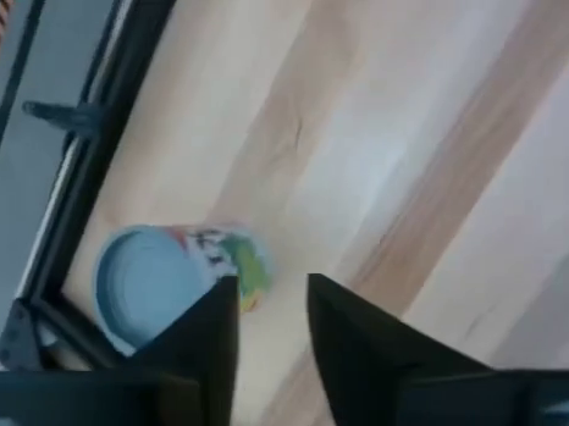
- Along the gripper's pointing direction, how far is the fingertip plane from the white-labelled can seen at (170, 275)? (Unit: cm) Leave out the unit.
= 6.6
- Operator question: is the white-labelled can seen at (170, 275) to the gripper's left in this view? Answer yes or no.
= Yes
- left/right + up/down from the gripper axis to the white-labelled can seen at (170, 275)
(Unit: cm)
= 4.0 to the left, 2.9 down
